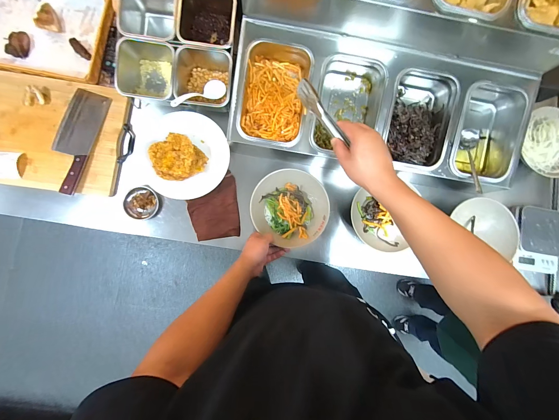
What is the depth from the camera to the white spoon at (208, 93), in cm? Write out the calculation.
Edge pixels: (170, 101), (226, 92)
Actual size across the view ≈ 14.6 cm
Size in the image = √((226 − 170)² + (101 − 92)²) = 57 px
Focal length ≈ 250 px
Depth = focal length × actual size / size in the image = 250 × 14.6 / 57 = 64.0 cm
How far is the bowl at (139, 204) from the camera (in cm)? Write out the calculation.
Edge pixels: (123, 204), (160, 204)
Actual size across the view ≈ 10.4 cm
Size in the image = 160 − 123 = 37 px
Depth = focal length × actual size / size in the image = 250 × 10.4 / 37 = 70.3 cm
